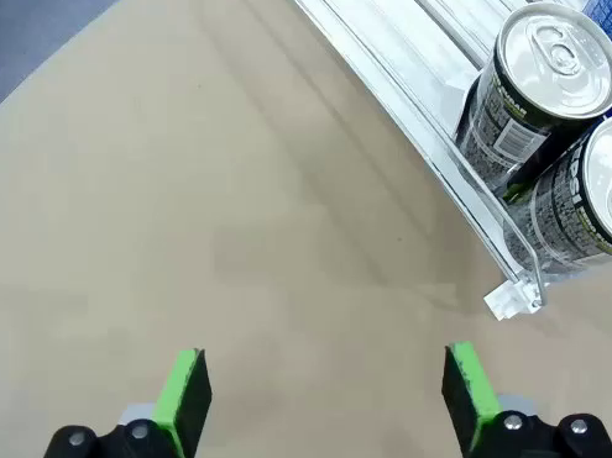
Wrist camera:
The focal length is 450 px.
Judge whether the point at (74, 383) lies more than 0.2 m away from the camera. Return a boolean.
True

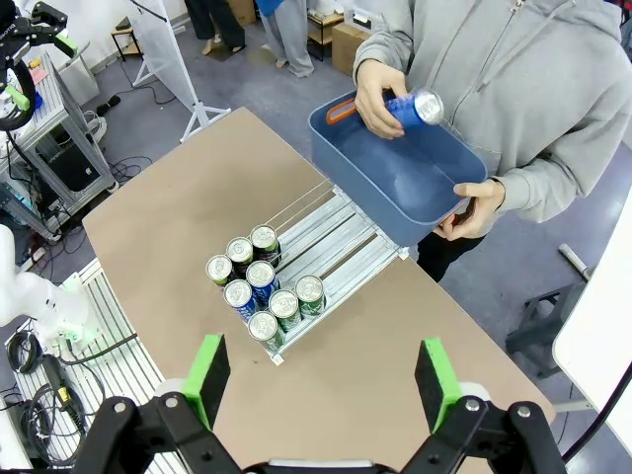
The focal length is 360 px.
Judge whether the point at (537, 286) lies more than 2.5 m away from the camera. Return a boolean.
False

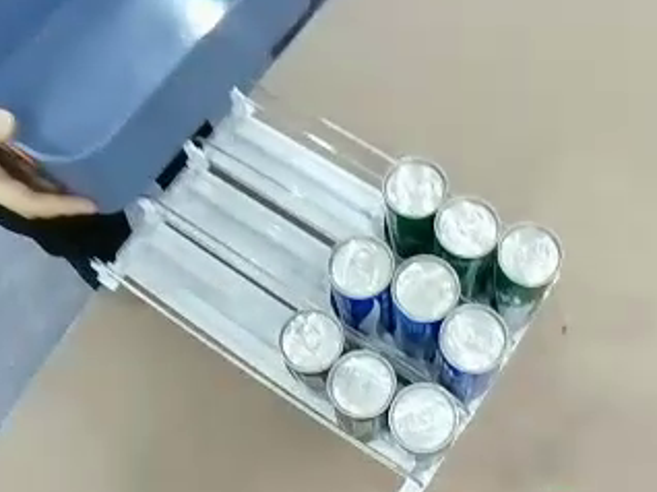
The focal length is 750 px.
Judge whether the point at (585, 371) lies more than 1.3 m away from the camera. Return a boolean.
False

